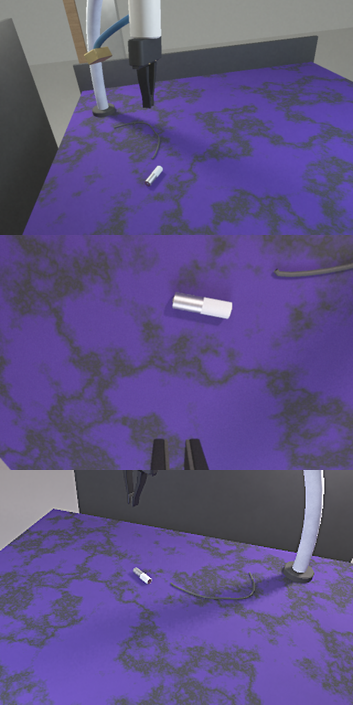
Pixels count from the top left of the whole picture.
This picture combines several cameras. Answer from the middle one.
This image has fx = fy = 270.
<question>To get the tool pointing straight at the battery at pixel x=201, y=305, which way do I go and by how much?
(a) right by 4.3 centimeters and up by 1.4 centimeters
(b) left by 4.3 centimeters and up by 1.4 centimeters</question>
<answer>a</answer>
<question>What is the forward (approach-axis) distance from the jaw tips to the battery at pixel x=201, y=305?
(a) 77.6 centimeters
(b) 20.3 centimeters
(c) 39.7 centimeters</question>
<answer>b</answer>
